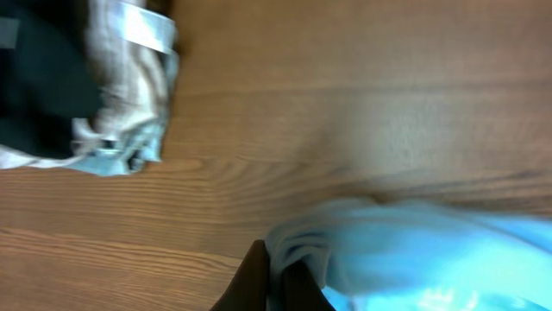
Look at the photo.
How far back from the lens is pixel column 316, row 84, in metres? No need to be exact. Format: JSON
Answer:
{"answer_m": 0.33}
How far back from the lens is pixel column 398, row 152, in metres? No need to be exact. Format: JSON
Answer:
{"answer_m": 0.31}
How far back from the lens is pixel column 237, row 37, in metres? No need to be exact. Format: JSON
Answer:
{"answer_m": 0.36}
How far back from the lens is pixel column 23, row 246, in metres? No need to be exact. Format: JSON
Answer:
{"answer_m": 0.44}
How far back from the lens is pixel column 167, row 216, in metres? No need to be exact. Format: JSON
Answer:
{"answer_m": 0.38}
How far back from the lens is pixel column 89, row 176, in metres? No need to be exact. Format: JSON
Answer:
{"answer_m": 0.41}
